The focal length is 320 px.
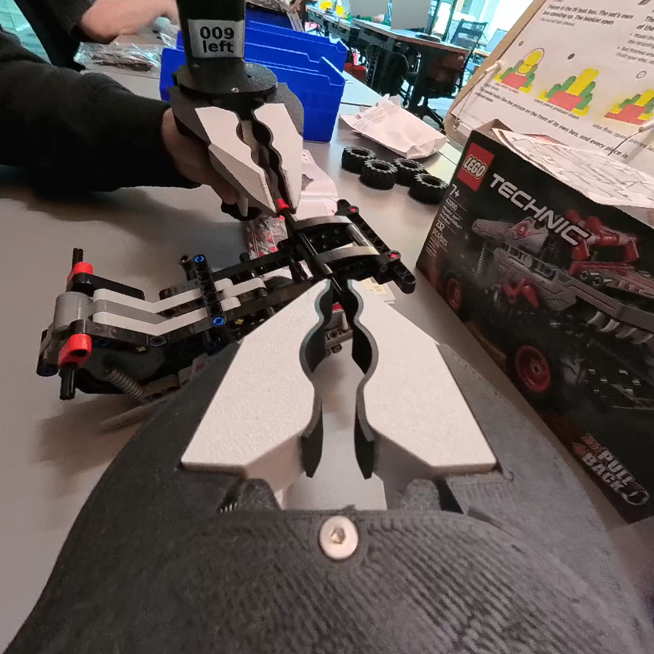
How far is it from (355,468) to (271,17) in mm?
1798

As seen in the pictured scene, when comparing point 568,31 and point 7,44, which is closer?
point 7,44

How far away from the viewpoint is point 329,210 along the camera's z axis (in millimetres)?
376

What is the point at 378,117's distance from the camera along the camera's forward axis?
1.931ft

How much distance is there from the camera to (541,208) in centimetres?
21.2

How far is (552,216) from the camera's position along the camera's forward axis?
20.6 cm

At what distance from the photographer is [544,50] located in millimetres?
352

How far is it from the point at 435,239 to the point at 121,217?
319 millimetres

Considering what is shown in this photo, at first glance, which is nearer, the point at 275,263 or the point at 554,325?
the point at 275,263

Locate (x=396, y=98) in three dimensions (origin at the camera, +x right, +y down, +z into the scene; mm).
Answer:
(159, -516, 697)

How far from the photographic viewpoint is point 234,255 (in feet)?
1.047

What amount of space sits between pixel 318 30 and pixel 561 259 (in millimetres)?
5437

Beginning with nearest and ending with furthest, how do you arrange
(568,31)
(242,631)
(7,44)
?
(242,631), (7,44), (568,31)

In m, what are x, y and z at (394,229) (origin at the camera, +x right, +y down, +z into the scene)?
(0.088, -0.127, 0.406)

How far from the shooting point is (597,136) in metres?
0.289

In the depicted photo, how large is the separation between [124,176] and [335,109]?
1.303 feet

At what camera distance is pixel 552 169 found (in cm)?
20.6

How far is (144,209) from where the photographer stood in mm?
350

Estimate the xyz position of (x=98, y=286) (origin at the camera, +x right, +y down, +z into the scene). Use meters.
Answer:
(-0.109, -0.020, 0.158)

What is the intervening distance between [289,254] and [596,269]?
0.184 meters

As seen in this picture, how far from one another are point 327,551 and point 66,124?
381 mm

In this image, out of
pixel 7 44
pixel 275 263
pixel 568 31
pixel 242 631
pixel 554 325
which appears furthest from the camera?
pixel 568 31

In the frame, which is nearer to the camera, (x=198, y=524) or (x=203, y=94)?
(x=198, y=524)
